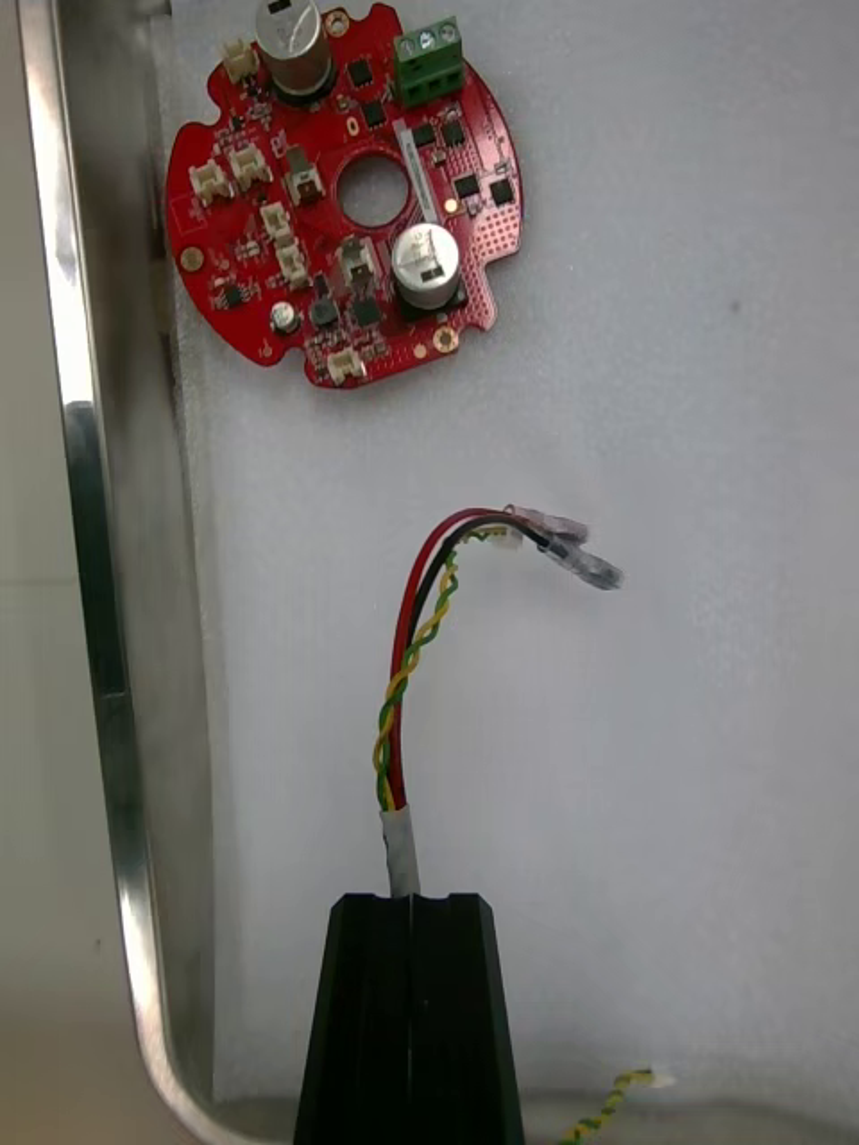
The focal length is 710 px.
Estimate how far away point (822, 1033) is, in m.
0.18
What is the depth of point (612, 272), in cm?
17.7
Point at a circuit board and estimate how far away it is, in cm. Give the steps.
Location: (231, 201)
Endpoints: (176, 257), (510, 141)
Span in pixels = √((510 − 176)² + (257 − 141)²) = 354 px
Real span ≈ 9.1 cm
Distance = focal length × real span / span in pixels = 710 × 9.1 / 354 = 18.3 cm
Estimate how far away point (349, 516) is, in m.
0.20
